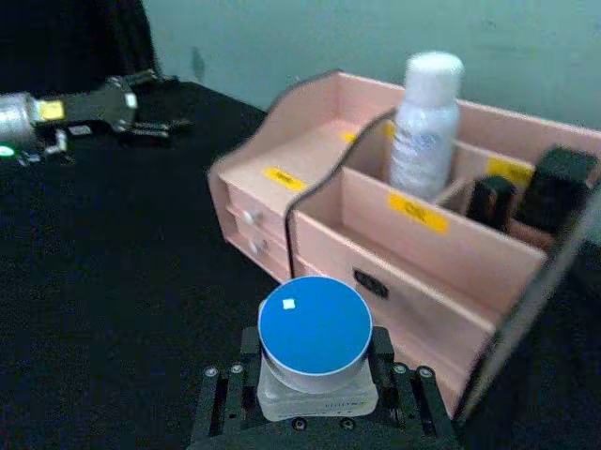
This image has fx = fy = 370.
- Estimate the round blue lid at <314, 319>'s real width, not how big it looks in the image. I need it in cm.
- Approximately 4.4 cm
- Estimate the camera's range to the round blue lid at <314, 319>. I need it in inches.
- Approximately 5.8 in
